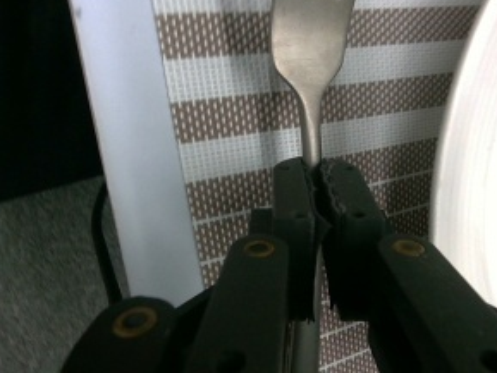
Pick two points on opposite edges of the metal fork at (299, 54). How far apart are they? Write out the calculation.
Actual size: about 1.7 cm
Edge pixels: (270, 47), (340, 64)
Apparent size = sqrt((340 - 270)^2 + (64 - 47)^2) = 72 px
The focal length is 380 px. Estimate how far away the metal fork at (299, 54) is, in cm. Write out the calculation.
Depth = focal length * actual size / apparent size = 380 * 1.7 / 72 = 9.0 cm
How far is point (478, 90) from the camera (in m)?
0.10
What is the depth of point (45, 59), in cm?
18.6
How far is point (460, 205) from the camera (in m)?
0.10
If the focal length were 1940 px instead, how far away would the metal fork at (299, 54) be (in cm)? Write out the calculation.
Depth = focal length * actual size / apparent size = 1940 * 1.7 / 72 = 45.8 cm
